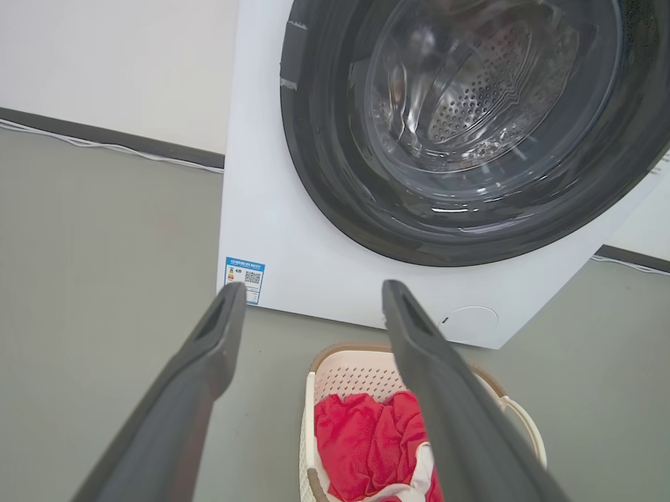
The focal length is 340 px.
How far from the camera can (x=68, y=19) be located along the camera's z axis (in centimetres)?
77.7

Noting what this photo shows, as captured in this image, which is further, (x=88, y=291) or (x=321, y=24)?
(x=88, y=291)

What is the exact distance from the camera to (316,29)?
1.123ft

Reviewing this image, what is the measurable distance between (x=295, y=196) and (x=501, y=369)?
0.560m

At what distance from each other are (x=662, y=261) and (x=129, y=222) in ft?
5.379

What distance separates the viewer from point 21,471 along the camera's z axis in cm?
39.8

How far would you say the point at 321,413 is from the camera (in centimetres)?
53.4

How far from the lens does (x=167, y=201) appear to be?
86.5cm

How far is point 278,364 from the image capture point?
1.972 feet

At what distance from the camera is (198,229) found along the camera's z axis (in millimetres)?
815

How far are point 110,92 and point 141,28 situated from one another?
8.53 inches

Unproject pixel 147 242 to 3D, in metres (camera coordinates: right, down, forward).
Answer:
(-0.421, -0.020, 0.746)

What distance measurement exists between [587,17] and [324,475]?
64.5 centimetres

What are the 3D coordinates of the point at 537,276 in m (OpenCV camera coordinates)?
(0.338, 0.042, 0.594)

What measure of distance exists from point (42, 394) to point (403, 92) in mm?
658

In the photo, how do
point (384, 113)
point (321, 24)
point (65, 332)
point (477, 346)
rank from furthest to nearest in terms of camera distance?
point (477, 346) → point (65, 332) → point (384, 113) → point (321, 24)

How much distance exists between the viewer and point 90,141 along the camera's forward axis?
0.987m

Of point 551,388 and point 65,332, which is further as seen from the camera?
point 551,388

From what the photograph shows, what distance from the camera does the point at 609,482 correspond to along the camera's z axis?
0.598 metres

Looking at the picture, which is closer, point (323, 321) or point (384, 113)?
point (384, 113)

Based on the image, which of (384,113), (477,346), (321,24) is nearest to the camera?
(321,24)

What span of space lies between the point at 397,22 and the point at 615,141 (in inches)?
12.18

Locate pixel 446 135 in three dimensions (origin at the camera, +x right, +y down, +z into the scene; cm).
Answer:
(15.2, -16.0, 47.7)
